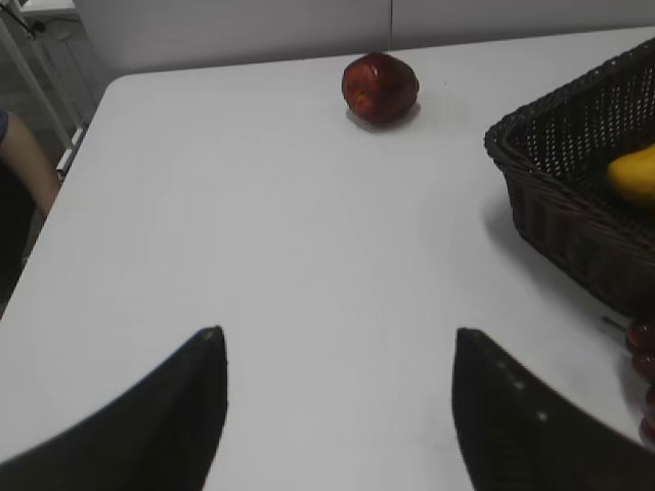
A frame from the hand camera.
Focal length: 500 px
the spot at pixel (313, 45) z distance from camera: 0.725 m.
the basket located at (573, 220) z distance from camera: 0.338 m.
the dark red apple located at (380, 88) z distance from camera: 0.552 m.
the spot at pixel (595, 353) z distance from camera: 0.377 m.
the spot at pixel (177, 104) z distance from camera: 0.644 m.
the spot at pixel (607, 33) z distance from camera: 0.683 m.
